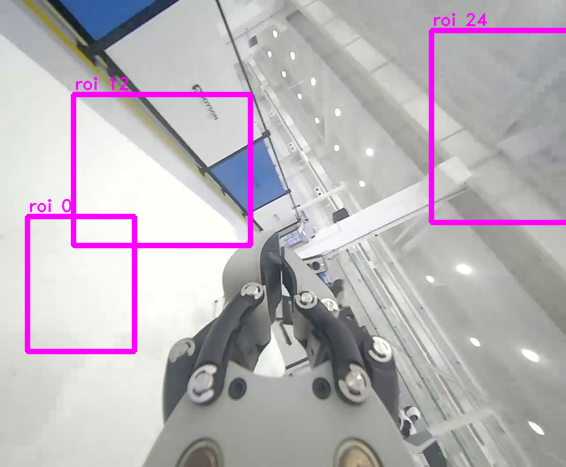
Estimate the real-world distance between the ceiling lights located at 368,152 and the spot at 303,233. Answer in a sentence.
The ceiling lights located at 368,152 and the spot at 303,233 are 2.14 m apart.
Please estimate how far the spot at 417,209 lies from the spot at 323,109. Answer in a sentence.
The Euclidean distance from the spot at 417,209 to the spot at 323,109 measures 3.32 m.
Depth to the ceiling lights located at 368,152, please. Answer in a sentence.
The distance from the camera to the ceiling lights located at 368,152 comes out to 3.98 m.
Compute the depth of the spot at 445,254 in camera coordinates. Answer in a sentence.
The spot at 445,254 has a depth from the camera of 3.39 m.
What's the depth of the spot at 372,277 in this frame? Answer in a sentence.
The spot at 372,277 sits 4.62 m from the camera.
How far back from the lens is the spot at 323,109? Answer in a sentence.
Measured from the camera, the spot at 323,109 is 4.68 m away.
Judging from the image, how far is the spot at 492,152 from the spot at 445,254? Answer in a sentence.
In the real scene, the spot at 492,152 and the spot at 445,254 are separated by 1.61 m, point to point.
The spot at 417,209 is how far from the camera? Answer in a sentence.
The spot at 417,209 sits 2.91 m from the camera.
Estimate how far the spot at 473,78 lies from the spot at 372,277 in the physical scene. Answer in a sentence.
Measured in 3D, the distance from the spot at 372,277 to the spot at 473,78 is 3.64 m.
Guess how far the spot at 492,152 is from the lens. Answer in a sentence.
From the viewpoint of this photo, the spot at 492,152 is 2.57 m away.
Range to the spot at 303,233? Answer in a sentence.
In camera coordinates, the spot at 303,233 has a depth of 3.73 m.
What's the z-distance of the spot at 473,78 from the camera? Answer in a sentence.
The camera depth at the spot at 473,78 is 2.45 m.
